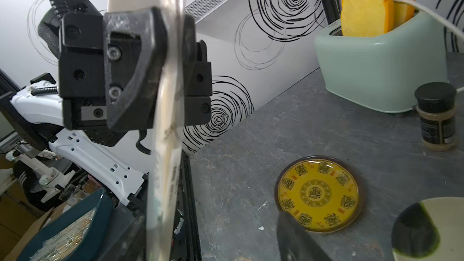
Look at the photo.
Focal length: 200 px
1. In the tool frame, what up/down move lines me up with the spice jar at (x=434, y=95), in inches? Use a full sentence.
The TCP, moving up or down in the gripper's frame to center on the spice jar at (x=434, y=95), needs to go 0.8 in down.
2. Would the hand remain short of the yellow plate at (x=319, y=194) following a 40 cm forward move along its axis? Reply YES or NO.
NO
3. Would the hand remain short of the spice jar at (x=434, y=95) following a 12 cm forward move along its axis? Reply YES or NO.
YES
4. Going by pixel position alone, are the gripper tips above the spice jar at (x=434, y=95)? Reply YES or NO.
NO.
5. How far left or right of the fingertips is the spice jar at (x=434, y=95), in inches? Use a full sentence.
The sideways correction needed to align the end effector with the spice jar at (x=434, y=95) is 12.4 in right.
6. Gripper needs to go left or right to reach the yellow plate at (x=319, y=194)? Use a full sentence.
From the hand's current position, the yellow plate at (x=319, y=194) is to the right.
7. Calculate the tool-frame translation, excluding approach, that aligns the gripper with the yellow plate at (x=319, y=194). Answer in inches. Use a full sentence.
The alignment correction needed for the yellow plate at (x=319, y=194) in the gripper frame is 7.7 in right and 8.1 in down.
